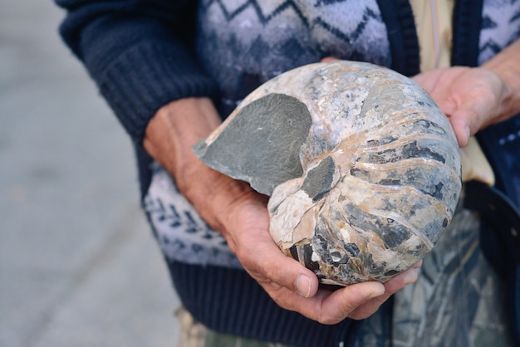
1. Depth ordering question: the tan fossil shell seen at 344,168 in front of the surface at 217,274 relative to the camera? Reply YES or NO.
YES
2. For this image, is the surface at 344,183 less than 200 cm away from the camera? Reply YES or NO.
YES
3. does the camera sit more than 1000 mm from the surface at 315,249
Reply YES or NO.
NO
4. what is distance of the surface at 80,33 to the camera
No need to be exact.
I'd say 94 cm.
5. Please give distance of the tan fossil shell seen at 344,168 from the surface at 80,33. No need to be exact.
Close to 37 cm.
